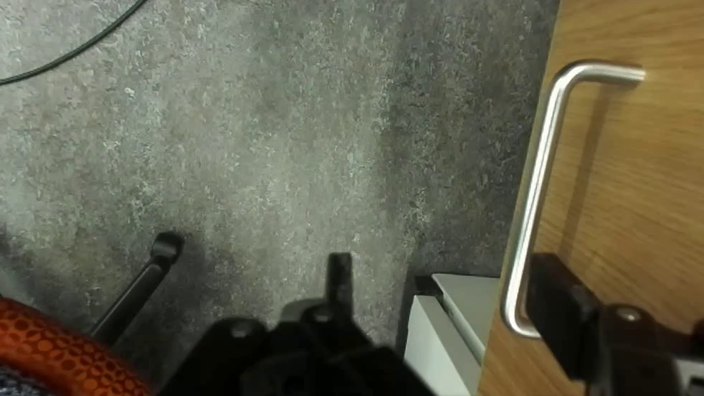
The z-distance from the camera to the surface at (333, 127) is 0.979 m.
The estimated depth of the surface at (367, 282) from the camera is 1.071 m.
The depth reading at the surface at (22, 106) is 0.926 m.
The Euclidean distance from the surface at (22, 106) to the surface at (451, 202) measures 0.805 m.
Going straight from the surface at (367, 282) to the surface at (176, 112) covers 0.493 m.
